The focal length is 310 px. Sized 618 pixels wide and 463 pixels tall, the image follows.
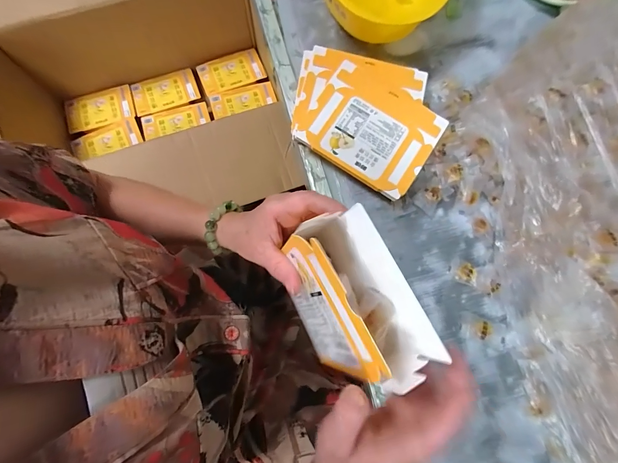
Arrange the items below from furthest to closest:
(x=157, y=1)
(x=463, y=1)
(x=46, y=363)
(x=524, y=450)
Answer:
(x=157, y=1)
(x=463, y=1)
(x=524, y=450)
(x=46, y=363)

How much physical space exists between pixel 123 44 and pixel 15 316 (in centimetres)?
90.5

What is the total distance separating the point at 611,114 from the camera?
0.37 m

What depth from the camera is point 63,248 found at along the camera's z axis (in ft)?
0.60

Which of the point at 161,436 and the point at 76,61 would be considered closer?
the point at 161,436

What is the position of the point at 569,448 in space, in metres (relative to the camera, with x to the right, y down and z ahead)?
(0.293, 0.244, 0.349)

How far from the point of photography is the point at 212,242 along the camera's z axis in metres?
0.29

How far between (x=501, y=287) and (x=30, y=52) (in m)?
1.10

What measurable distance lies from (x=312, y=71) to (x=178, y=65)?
2.060 ft

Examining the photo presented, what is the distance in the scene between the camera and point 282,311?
52.1cm

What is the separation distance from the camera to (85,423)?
166mm

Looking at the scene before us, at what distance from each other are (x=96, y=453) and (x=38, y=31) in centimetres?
95.7

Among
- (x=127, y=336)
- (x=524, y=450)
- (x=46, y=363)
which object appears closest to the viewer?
(x=46, y=363)

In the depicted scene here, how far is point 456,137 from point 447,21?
0.24m

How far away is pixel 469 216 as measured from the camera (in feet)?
1.43

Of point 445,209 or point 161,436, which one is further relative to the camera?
point 445,209

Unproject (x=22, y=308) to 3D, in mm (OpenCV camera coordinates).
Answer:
(-154, 41, 166)

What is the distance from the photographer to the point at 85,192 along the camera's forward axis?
0.28 meters

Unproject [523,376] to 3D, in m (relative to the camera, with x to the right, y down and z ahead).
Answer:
(0.262, 0.177, 0.379)

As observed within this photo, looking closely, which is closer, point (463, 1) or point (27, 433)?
point (27, 433)

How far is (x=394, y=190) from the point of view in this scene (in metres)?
0.41

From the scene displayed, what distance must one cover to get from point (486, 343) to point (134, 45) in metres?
1.03

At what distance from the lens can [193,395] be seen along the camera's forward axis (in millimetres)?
211
